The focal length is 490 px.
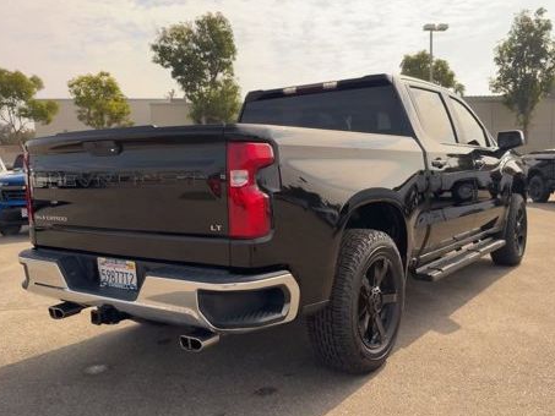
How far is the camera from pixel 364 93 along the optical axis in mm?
4038

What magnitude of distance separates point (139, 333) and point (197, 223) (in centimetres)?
204

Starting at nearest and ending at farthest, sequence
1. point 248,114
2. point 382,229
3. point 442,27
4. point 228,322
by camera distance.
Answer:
point 228,322 < point 382,229 < point 248,114 < point 442,27

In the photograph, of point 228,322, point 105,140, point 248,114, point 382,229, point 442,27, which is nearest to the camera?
point 228,322

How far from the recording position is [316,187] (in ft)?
8.93

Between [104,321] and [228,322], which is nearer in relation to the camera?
[228,322]

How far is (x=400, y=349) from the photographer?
3594 millimetres

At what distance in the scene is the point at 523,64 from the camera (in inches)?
1183

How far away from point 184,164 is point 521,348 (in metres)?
2.75

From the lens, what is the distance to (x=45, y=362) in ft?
11.9

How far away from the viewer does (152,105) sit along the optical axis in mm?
36427

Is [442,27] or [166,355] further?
[442,27]

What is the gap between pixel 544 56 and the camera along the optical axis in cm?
2966

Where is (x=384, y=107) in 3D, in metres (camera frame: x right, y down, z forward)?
(0.88, -0.83, 3.98)

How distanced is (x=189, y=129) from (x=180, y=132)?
5cm

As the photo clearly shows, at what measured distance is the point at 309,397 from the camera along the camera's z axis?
9.57 feet

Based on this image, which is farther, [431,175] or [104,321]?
[431,175]

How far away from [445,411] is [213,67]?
27.7 metres

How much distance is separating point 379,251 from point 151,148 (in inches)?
61.0

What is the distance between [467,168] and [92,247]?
11.1 feet

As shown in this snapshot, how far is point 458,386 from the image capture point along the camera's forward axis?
2960mm

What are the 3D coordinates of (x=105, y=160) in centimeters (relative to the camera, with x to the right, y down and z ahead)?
(-98, -27, 285)

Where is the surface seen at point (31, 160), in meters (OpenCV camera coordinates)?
(-1.65, -0.32, 3.38)
